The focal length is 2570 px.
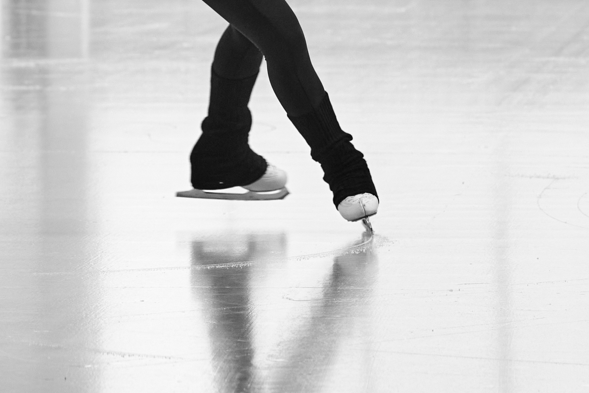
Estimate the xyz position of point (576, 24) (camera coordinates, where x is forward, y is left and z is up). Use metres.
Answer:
(14.18, -1.55, 0.95)

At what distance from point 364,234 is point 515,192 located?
31.2 inches

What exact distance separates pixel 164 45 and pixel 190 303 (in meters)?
7.98

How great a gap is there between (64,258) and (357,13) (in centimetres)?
1052

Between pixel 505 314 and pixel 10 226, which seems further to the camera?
pixel 10 226

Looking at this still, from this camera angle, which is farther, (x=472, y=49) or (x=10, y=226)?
(x=472, y=49)

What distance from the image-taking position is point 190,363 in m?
3.97

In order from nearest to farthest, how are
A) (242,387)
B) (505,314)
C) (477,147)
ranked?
(242,387)
(505,314)
(477,147)

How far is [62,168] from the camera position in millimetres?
6956

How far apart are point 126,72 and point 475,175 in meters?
4.21

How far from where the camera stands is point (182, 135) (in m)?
8.00

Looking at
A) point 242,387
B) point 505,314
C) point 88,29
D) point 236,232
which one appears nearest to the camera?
point 242,387

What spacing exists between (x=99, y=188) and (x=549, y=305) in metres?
2.19

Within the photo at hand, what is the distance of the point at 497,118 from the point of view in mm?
8404

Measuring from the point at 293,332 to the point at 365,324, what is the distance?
0.14 m

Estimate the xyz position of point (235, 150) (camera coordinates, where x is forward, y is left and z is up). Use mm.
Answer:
(6576, 150, 118)

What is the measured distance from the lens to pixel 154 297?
15.4 ft

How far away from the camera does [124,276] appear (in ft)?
16.3

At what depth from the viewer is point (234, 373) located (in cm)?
388

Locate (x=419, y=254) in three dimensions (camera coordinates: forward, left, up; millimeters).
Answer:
(5283, -256, -119)

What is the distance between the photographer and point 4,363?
397 cm

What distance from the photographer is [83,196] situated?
6.32m
